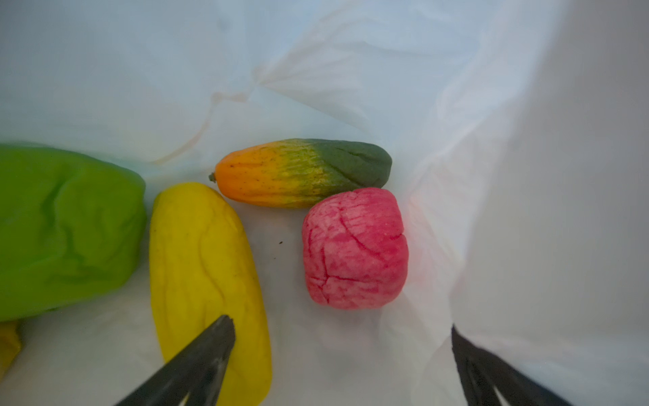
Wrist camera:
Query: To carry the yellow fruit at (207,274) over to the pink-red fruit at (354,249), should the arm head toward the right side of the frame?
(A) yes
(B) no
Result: (A) yes
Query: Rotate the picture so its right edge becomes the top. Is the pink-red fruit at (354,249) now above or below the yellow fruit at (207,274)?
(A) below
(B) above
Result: (B) above
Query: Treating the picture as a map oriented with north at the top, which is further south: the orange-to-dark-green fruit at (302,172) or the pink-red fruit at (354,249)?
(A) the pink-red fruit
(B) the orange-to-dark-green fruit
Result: (A) the pink-red fruit
